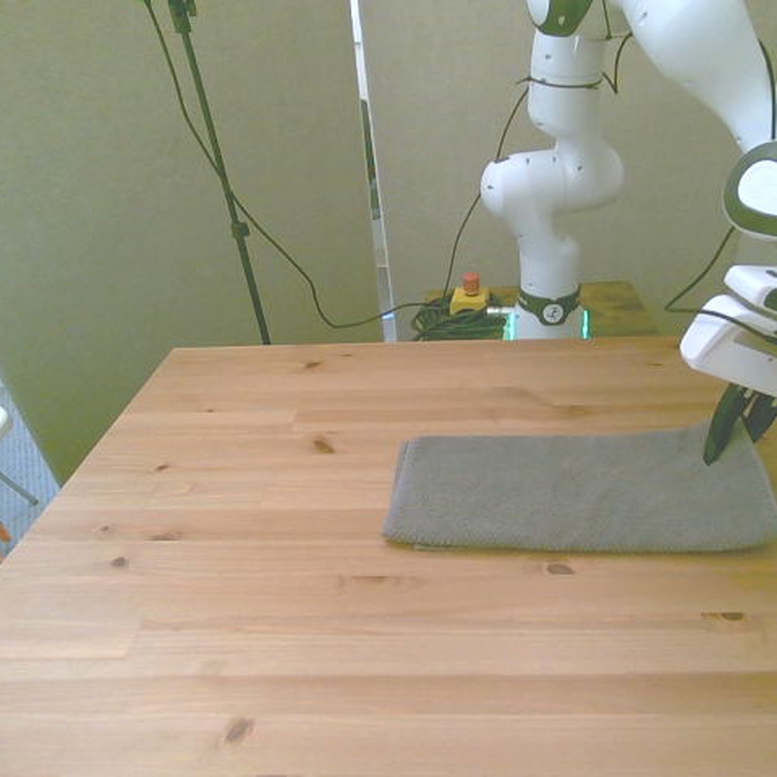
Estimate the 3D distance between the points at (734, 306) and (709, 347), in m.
0.044
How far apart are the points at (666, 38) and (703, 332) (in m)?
0.323
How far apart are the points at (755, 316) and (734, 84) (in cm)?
29.5
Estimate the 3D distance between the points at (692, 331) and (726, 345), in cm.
3.5
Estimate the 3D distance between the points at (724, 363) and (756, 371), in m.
0.037
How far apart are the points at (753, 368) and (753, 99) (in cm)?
31.7
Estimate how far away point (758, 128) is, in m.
0.719
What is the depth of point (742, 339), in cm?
61.8
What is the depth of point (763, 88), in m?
0.707
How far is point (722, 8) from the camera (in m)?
0.652
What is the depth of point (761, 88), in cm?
70.7
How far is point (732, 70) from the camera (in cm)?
69.7
